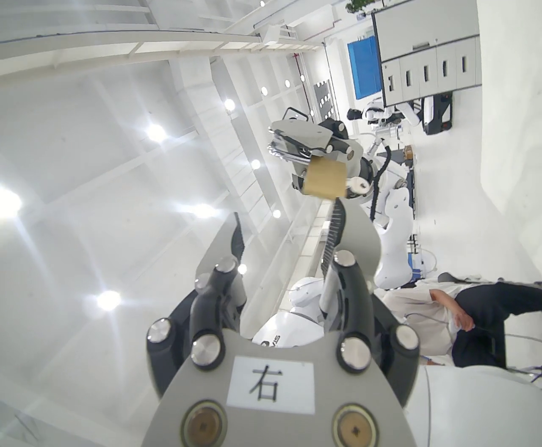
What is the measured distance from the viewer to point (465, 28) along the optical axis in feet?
3.43

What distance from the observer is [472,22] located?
1.02 metres

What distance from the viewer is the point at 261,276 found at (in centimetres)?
459.7

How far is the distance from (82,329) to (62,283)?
63.1 cm

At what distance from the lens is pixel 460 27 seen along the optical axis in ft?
3.45

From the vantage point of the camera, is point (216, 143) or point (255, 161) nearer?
point (216, 143)

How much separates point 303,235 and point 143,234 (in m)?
3.98

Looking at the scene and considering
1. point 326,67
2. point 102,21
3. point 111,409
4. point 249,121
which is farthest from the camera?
point 326,67

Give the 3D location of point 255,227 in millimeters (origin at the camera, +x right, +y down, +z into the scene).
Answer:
(-404, 367, 4421)

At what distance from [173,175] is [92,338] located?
2552 millimetres

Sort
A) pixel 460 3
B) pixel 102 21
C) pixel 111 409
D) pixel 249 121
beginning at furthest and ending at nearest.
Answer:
pixel 249 121 > pixel 102 21 > pixel 111 409 > pixel 460 3

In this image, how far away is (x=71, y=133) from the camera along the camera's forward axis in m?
2.43

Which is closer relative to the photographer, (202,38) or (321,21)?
(202,38)

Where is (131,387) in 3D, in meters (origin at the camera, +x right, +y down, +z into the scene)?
(-2.040, 2.514, 2.556)

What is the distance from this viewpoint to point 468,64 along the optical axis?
3.637 ft

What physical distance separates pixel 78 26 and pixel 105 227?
2.85 metres

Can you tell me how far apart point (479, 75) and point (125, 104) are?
401.8 cm

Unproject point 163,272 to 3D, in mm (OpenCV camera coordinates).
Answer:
(-1766, 985, 3111)

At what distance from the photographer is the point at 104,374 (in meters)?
2.32

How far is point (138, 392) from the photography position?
2.61 metres

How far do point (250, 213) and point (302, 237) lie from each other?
79.57 inches

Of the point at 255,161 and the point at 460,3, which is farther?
the point at 255,161

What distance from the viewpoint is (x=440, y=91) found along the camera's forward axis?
48.30 inches
